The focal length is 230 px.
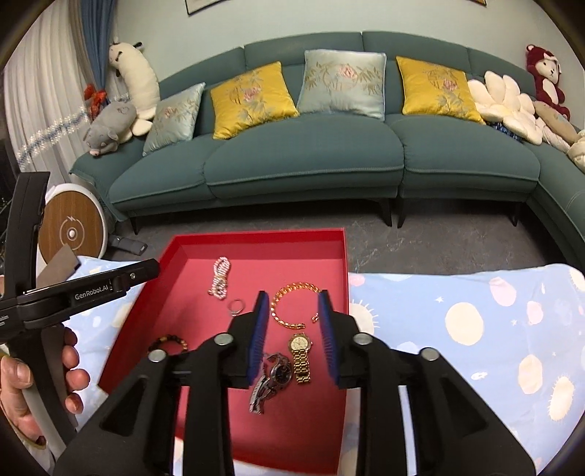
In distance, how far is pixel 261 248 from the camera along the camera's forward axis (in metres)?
0.286

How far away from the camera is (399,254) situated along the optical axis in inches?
29.82

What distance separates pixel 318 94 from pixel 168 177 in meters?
0.761

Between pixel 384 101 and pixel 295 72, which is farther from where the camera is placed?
pixel 295 72

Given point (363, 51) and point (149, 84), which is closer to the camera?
point (363, 51)

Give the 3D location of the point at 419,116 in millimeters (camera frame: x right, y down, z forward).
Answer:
(534, -509, 739)

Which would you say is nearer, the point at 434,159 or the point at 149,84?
the point at 434,159

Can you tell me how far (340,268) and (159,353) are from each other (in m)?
0.231

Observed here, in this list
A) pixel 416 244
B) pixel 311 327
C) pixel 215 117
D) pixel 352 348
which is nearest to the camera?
pixel 352 348

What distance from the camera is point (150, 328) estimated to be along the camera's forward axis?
22.9cm

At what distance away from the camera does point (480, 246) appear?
26.99 inches

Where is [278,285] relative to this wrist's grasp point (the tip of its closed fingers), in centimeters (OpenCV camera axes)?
(-1.9, 2.1, 13.7)

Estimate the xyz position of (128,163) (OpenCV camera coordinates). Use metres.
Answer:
(-0.985, -0.441, 1.032)

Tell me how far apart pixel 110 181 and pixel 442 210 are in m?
1.741

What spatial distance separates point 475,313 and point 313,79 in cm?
110.3

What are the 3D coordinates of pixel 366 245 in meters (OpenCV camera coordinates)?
(0.278, 0.029, 0.820)

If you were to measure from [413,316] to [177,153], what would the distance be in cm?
107.3

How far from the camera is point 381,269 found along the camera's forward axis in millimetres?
724

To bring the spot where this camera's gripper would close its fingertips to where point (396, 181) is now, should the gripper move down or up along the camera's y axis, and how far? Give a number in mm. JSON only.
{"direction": "up", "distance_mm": 221}

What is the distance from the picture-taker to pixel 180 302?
26.4cm

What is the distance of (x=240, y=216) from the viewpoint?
110.3cm

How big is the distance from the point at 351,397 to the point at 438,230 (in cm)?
86.7

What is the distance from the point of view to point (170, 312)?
10.02 inches

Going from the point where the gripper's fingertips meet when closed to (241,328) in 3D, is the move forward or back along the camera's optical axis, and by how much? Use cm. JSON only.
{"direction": "back", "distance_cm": 4.4}

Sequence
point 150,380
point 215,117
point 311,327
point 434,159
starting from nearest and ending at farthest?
1. point 150,380
2. point 311,327
3. point 434,159
4. point 215,117

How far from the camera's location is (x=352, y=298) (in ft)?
0.766

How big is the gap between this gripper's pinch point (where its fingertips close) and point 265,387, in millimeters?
105
